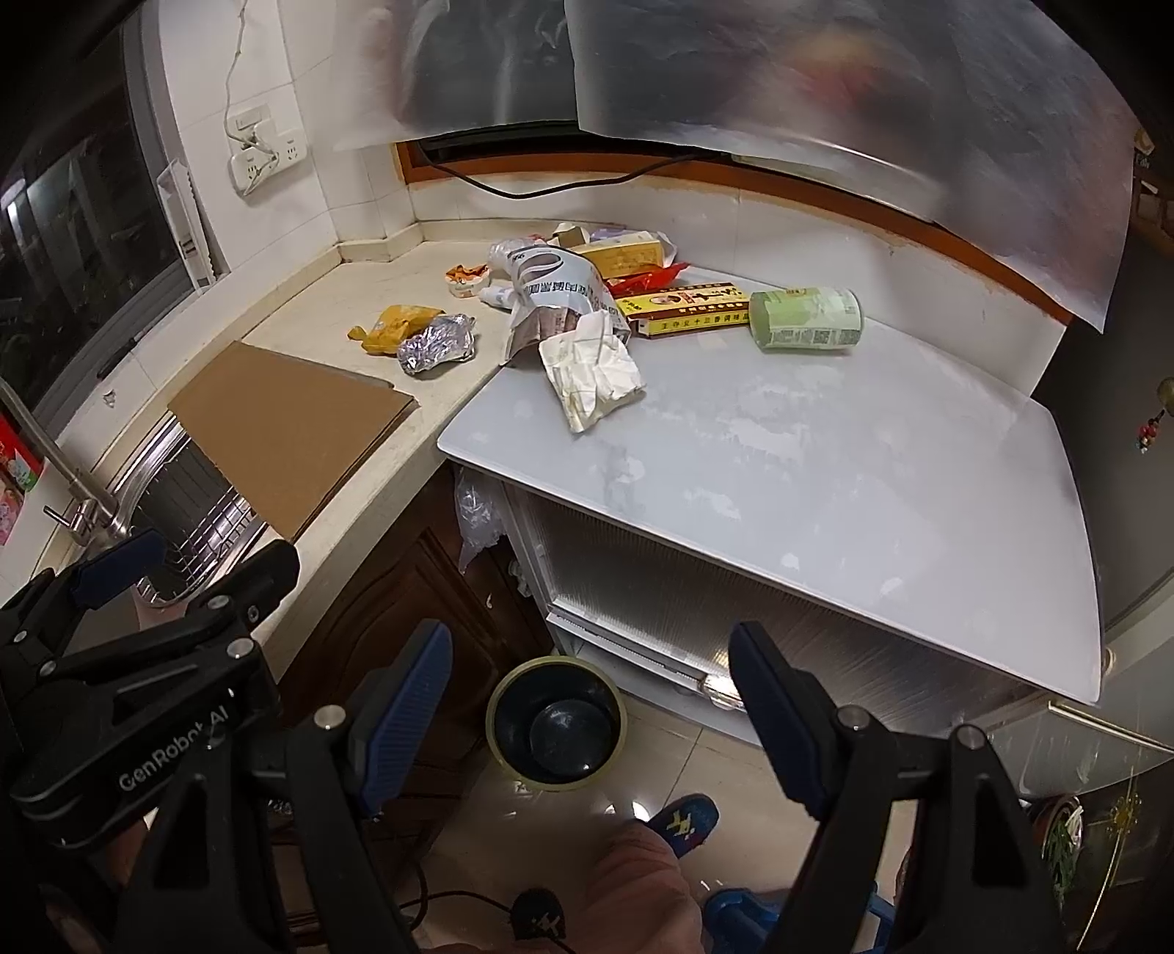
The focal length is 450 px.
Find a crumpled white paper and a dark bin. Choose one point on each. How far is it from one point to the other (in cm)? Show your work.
Crumpled white paper: at (590, 374), depth ≈ 31.9 cm
Dark bin: at (558, 726), depth ≈ 83.4 cm
Offset in the image plane ≈ 55.4 cm
Depth offset = 83.4 − 31.9 = 51.5 cm
Total distance = √(offset in the image plane² + depth offset²) = √(55.4² + 51.5²) = 75.6 cm
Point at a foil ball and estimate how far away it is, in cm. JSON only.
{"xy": [438, 343], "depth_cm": 36.4}
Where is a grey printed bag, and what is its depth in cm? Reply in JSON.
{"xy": [558, 294], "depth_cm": 34.3}
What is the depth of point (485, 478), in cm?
39.6
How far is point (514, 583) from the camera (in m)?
0.634
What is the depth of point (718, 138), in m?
0.299
